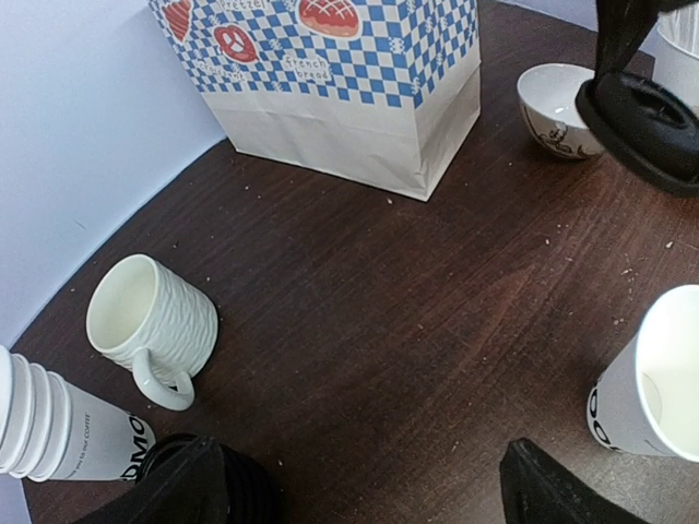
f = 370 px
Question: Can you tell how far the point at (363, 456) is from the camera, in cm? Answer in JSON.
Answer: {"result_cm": 23.9}

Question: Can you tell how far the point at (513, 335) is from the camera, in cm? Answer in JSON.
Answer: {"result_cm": 25.6}

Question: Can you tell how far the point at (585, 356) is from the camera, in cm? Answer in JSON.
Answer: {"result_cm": 23.2}

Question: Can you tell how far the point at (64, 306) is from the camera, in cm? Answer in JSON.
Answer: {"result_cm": 41.3}

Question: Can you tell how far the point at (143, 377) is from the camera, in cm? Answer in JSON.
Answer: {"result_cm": 23.2}

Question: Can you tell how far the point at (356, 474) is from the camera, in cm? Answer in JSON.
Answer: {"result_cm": 23.4}

